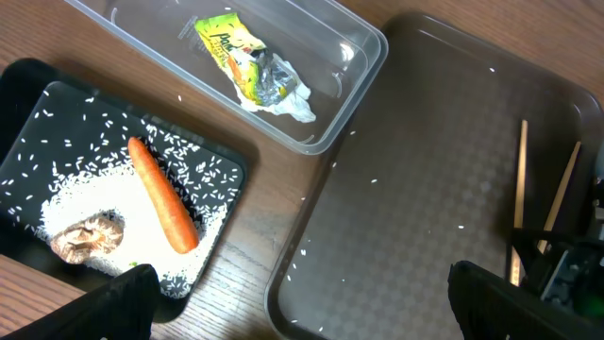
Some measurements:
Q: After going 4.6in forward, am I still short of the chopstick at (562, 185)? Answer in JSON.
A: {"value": true}
